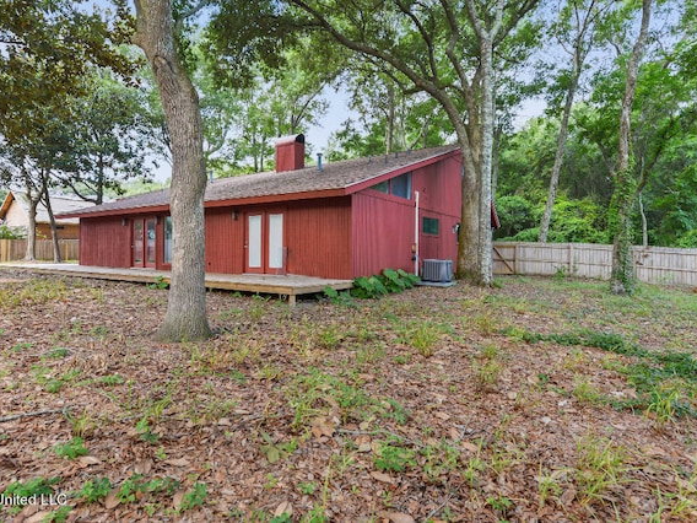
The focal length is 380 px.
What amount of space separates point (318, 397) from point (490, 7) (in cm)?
1453

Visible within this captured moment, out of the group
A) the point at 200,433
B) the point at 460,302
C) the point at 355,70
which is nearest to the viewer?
the point at 200,433

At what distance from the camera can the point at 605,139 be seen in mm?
17648

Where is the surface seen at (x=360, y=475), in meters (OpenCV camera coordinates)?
(0.07, 1.21, 2.17)

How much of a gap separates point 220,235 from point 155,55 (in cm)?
731

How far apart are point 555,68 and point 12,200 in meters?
36.2

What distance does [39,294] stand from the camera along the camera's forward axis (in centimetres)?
667

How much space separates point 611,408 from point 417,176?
897cm

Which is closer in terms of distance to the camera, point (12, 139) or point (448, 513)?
point (448, 513)

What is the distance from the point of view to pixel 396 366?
3873mm

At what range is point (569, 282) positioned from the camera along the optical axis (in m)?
12.7

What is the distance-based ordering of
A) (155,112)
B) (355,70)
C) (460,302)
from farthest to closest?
(155,112) → (355,70) → (460,302)

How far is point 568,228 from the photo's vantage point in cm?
2048

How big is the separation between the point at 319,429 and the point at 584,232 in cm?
2218

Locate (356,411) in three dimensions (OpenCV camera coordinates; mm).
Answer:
(58, 1104, 2826)

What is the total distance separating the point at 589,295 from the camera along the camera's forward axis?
9.32 meters

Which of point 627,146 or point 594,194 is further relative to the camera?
point 594,194

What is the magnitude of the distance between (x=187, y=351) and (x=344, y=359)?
5.40ft

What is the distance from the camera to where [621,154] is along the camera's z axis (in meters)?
9.07

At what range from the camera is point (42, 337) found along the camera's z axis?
448cm

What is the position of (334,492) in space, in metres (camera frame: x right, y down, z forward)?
(-0.07, 1.22, 2.03)

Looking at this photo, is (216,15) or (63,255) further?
(63,255)

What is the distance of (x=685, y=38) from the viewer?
14.5 metres
